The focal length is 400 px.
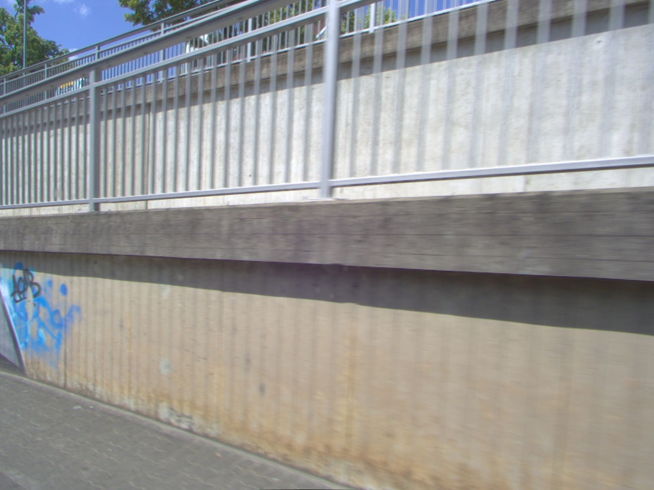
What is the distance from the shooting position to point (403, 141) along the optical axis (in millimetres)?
2165

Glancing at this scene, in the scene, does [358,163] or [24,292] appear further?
[24,292]

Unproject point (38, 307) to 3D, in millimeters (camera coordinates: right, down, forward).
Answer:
(-2918, 610, 3886)

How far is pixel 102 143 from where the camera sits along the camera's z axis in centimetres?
356

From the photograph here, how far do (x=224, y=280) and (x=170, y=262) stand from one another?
0.54 meters

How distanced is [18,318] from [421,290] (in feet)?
14.2

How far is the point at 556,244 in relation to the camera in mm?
1703

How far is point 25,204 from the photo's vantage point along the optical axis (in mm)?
4045

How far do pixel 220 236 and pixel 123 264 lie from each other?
1.19m

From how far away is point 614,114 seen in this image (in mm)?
1726

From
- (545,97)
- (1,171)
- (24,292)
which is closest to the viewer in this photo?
(545,97)

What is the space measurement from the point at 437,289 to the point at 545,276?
18.9 inches

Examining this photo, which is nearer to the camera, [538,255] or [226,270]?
[538,255]

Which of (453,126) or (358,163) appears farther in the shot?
(358,163)

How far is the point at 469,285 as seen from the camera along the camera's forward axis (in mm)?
1946

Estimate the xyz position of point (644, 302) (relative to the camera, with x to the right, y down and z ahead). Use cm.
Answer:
(125, 22, 165)

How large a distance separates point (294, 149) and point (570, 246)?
1620 millimetres

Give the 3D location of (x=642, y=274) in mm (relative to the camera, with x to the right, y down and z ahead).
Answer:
(1176, 105, 1570)

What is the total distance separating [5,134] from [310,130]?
13.7 ft

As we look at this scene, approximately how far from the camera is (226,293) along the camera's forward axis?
8.78 feet

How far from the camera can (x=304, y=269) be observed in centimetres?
239

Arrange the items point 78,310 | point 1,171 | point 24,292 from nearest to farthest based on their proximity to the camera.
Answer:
point 78,310
point 24,292
point 1,171

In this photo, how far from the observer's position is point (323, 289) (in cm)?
233
